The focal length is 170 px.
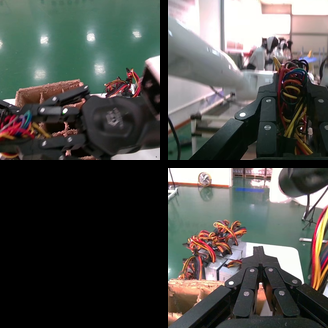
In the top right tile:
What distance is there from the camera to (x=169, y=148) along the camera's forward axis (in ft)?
8.722

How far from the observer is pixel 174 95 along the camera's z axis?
3148mm

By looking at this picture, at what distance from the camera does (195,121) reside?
48.86 inches

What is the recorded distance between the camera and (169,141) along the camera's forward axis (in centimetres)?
286.2

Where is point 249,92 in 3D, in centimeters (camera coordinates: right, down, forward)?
(0.8, 4.3, 58.6)

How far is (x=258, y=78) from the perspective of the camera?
0.594 meters

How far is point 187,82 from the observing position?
3415 millimetres

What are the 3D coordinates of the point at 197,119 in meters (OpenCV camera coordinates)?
(-0.324, 0.258, 1.206)

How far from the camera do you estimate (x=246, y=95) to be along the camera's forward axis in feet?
1.939

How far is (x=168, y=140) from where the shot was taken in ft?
9.581

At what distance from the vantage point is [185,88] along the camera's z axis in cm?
336.7
